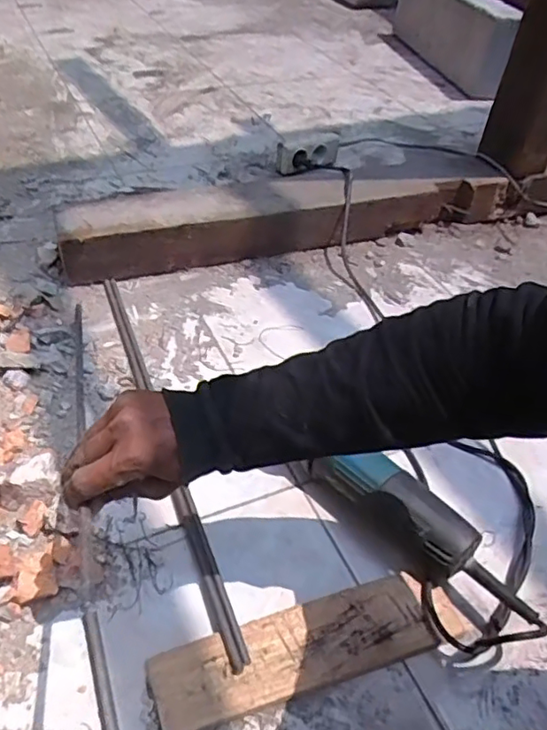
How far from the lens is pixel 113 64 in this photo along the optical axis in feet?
5.241

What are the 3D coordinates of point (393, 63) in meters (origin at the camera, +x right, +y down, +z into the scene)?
(0.350, -0.886, 1.783)

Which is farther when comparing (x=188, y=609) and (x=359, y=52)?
(x=359, y=52)

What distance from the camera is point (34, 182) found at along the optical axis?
1.117 meters

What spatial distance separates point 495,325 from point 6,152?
1129 mm

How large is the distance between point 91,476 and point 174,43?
5.432ft

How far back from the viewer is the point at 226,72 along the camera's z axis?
161.2 cm

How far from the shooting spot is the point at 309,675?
520 mm

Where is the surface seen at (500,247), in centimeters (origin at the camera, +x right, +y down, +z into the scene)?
(39.5, -20.5, 106.4)

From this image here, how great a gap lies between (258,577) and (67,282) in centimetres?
54.0

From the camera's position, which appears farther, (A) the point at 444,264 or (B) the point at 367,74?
(B) the point at 367,74

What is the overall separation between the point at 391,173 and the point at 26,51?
46.46 inches

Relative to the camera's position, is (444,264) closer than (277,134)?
Yes

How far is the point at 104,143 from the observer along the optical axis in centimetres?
126.1

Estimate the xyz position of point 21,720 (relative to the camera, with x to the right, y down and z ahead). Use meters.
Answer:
(-0.212, 0.299, 0.485)

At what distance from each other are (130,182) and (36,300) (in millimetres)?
398

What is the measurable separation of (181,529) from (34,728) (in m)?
0.217

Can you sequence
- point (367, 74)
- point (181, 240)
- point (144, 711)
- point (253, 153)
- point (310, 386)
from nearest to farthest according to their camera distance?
point (310, 386), point (144, 711), point (181, 240), point (253, 153), point (367, 74)

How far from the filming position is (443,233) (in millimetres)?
1095

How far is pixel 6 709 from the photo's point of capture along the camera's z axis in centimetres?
49.0

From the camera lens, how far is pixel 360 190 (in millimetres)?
1020

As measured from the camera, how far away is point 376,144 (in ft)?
4.367

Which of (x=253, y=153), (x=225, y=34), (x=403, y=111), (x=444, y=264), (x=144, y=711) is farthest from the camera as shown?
(x=225, y=34)
